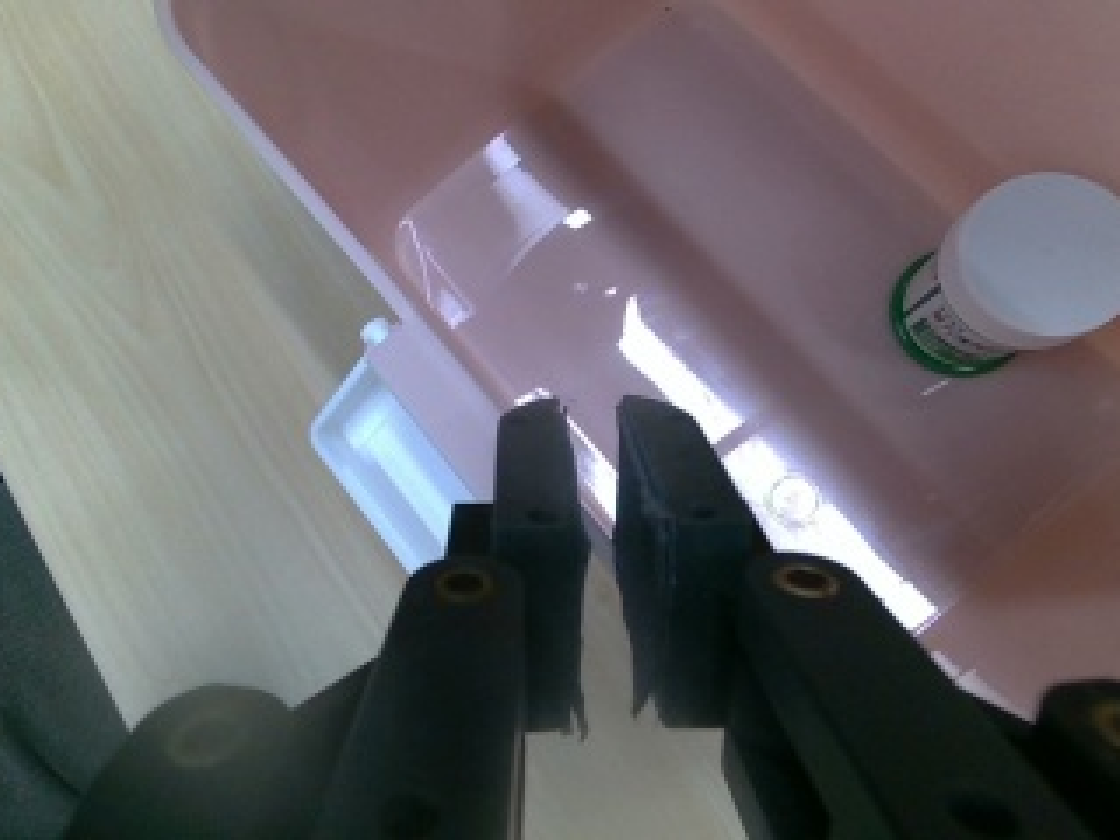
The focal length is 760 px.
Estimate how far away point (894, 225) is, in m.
0.236
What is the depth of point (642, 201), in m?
0.249
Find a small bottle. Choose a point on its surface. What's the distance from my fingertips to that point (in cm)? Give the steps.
Where the fingertips would meet: pixel (584, 463), depth ≈ 11.2 cm
Small bottle: pixel (1034, 274), depth ≈ 17.6 cm
Ahead = object depth − fingertip depth = 17.6 − 11.2 = 6.4 cm
Right of the fingertips ≈ 11.0 cm
Down from the fingertips ≈ -4.0 cm
Straight-line distance = √(ahead² + right² + down²) = √(6.4² + 11.0² + (-4.0)²) = 13.3 cm
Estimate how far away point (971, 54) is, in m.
0.191
